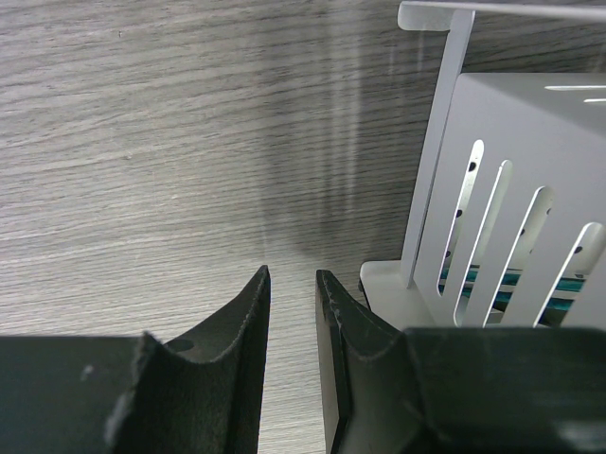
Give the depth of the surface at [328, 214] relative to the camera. I'd say 15.1 cm.
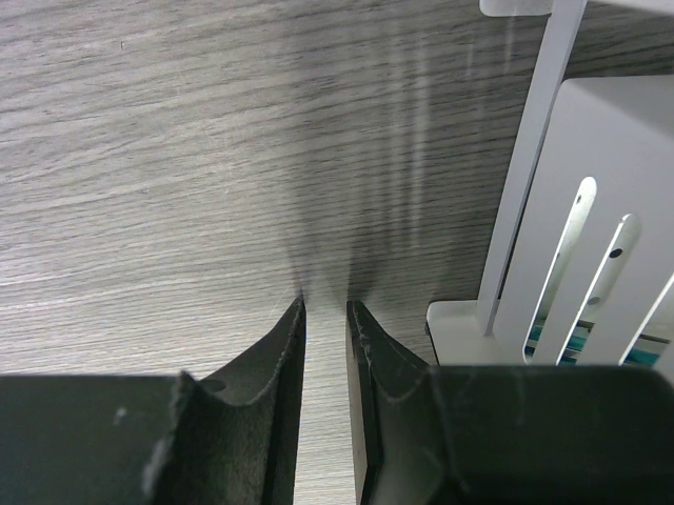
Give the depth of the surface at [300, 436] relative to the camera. I'd say 20.3 cm.
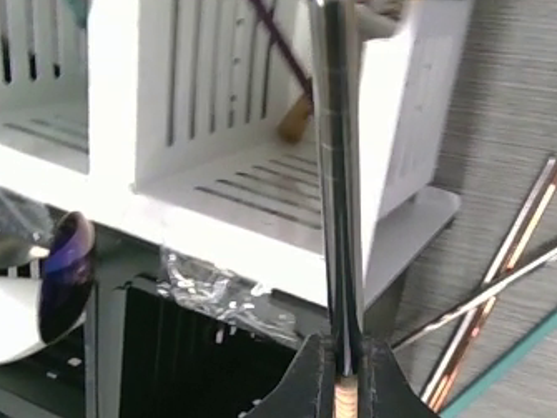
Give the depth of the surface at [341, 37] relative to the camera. I'd say 8.4 cm.
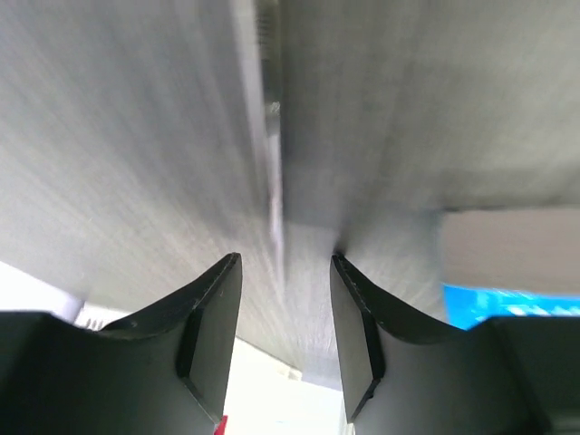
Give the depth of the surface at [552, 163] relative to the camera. I'd say 7.7 cm.
